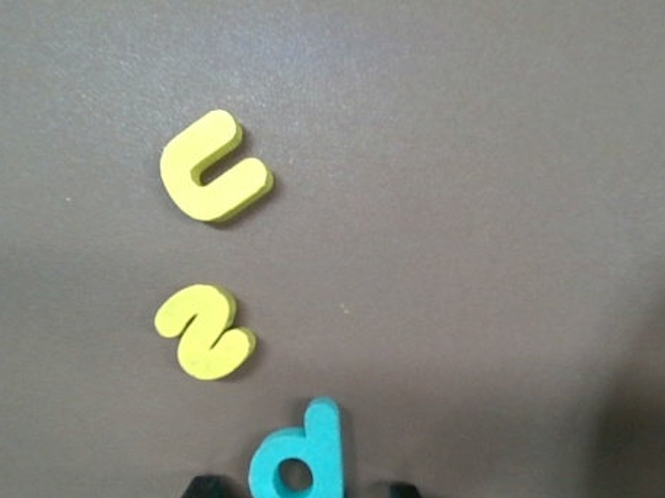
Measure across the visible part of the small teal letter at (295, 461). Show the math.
Actual size: about 2.4 cm
Opposite edges: (252, 463), (342, 459)
Size in pixels = sqrt((342 - 252)^2 + (463 - 459)^2) = 90 px
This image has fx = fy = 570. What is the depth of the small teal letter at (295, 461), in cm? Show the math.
Distance = focal length * actual size / size in pixels = 570 * 2.4 / 90 = 15.2 cm
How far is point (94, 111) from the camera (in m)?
0.151
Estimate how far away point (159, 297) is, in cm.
15.3
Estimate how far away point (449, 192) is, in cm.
14.6
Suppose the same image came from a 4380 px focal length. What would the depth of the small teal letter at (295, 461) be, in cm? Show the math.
Distance = focal length * actual size / size in pixels = 4380 * 2.4 / 90 = 116.8 cm
